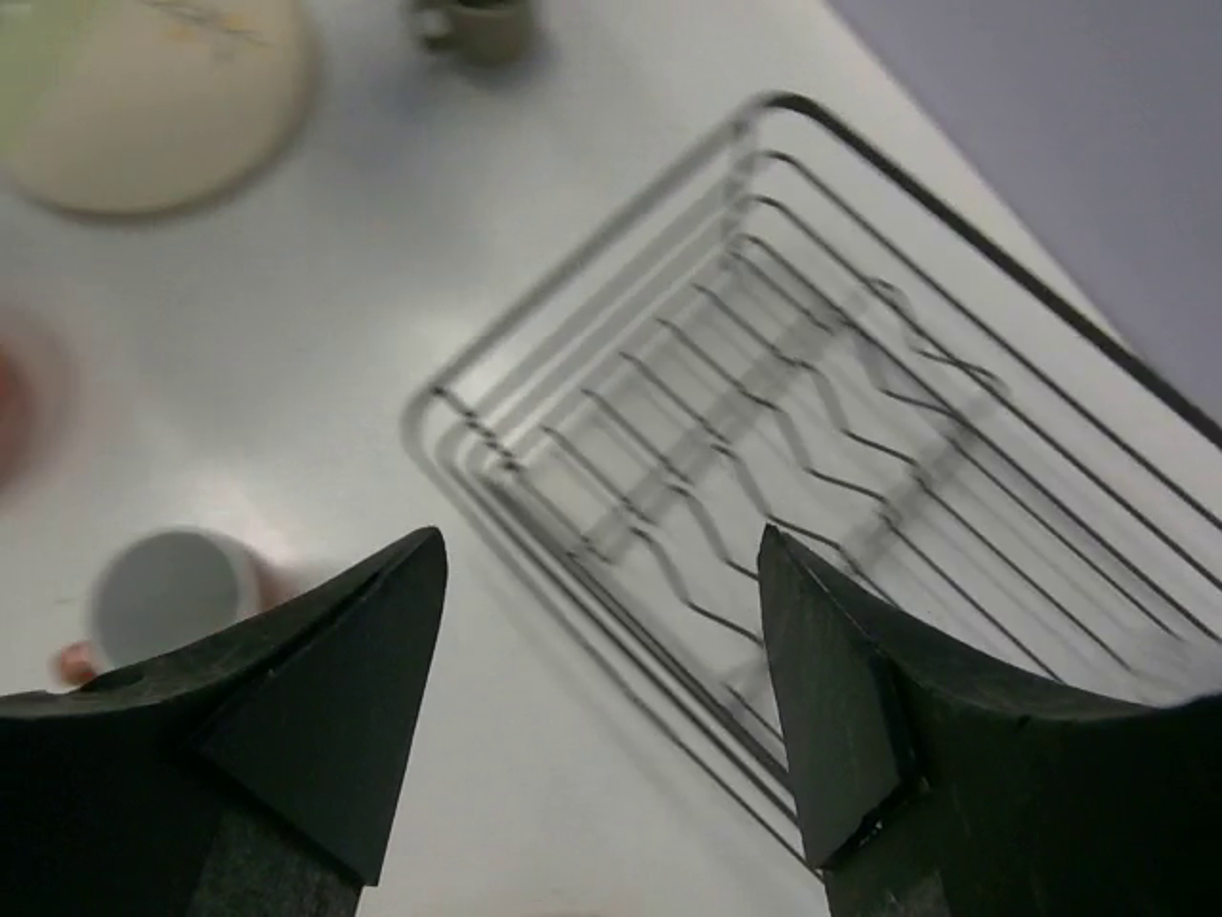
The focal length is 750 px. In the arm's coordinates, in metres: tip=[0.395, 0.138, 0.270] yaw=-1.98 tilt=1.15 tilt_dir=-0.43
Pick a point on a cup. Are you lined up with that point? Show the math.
Cup: pixel (489, 33)
Spot straight below the gripper: (597, 623)
Error right in the picture ≈ -0.071 m
Error up in the picture ≈ 0.349 m
Picture right, in the arm's axes = (cos(yaw), sin(yaw)) = (cos(-1.98), sin(-1.98)) = (-0.398, -0.917)
Picture up, in the arm's axes = (-sin(yaw), cos(yaw)) = (0.917, -0.398)
Move = error right × picture right + error up × picture up = -0.071 × (-0.398, -0.917) + 0.349 × (0.917, -0.398) = (0.348, -0.074) m
Goal = tip + move = (0.395, 0.138) + (0.348, -0.074) = (0.743, 0.064) m
Distance to move = √(0.348² + (-0.074)²) = 0.356 m
Lined up (within 0.02 m)? 0.356 ≥ 0.02, so no
